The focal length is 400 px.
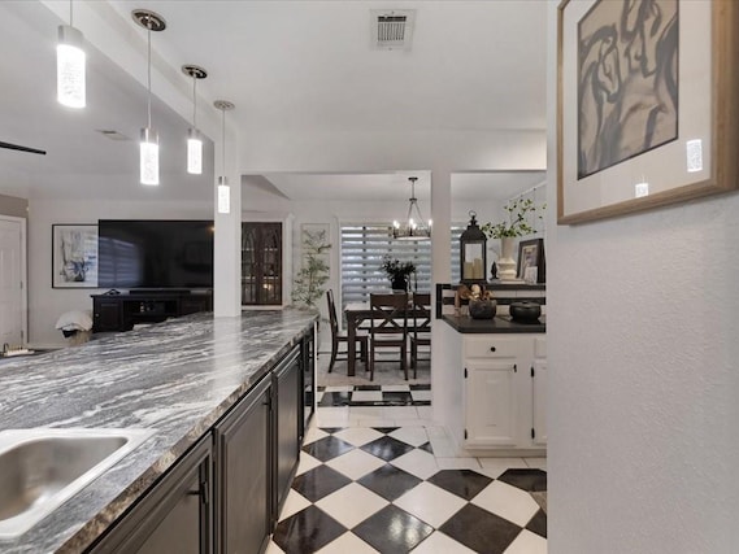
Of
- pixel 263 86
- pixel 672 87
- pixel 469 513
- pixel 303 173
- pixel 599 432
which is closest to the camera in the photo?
pixel 672 87

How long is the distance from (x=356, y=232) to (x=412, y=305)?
2.00 metres

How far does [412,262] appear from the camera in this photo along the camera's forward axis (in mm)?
6407

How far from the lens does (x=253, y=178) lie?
16.3ft

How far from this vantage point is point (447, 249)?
10.9ft

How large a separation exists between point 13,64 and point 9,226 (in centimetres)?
458

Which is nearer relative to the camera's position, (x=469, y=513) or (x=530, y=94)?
(x=469, y=513)

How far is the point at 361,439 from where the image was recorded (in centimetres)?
301

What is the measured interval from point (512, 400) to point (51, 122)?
4.27 m

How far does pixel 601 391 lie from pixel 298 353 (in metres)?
1.85

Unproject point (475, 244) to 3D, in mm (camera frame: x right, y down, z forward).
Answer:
(859, -262, 3215)

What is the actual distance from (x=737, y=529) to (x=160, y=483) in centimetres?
102

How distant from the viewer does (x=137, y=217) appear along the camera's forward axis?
20.2 ft

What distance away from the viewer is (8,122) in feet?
11.0

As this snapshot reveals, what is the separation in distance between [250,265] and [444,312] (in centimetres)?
352

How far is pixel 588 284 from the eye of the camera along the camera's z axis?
887 mm

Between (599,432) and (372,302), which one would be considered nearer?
(599,432)

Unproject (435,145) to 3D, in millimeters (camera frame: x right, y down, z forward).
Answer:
(565, -1118, 3401)

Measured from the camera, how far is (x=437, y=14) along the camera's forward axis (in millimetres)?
1831

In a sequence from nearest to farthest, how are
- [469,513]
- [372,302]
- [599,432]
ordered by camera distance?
[599,432] < [469,513] < [372,302]

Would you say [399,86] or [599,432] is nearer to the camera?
[599,432]

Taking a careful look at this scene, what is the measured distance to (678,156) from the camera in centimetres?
58

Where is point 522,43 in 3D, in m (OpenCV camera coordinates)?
(0.80, -1.22, 2.08)
